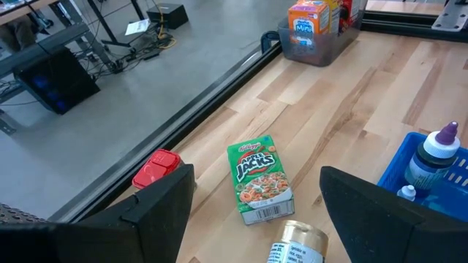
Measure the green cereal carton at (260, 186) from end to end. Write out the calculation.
Actual size ≈ 12.7 cm
Edges: (249, 139), (269, 219)
Size in pixels = √((269 − 249)² + (219 − 139)²) = 82 px
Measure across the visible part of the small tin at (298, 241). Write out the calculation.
Actual size ≈ 5.5 cm
Edges: (278, 241), (327, 241)
Size in pixels = 327 − 278 = 49 px
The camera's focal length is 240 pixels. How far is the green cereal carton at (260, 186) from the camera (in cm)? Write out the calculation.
Distance from the camera = focal length × actual size / size in pixels = 240 × 12.7 / 82 = 37.2 cm
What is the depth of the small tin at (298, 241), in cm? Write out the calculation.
Distance from the camera = focal length × actual size / size in pixels = 240 × 5.5 / 49 = 26.9 cm
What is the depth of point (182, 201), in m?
0.089
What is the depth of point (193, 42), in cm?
305.8
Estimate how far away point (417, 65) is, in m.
0.478
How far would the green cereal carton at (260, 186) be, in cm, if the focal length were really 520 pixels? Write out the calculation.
Distance from the camera = focal length × actual size / size in pixels = 520 × 12.7 / 82 = 80.5 cm
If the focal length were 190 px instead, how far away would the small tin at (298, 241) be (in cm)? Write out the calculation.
Distance from the camera = focal length × actual size / size in pixels = 190 × 5.5 / 49 = 21.3 cm
